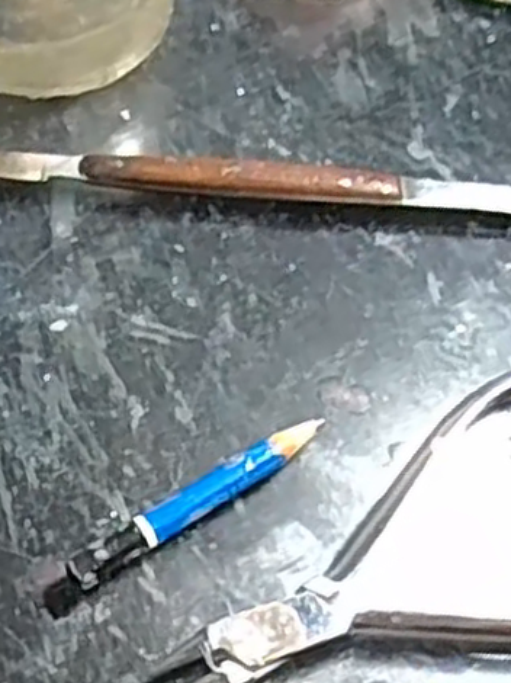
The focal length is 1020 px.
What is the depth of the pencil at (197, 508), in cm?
22.6
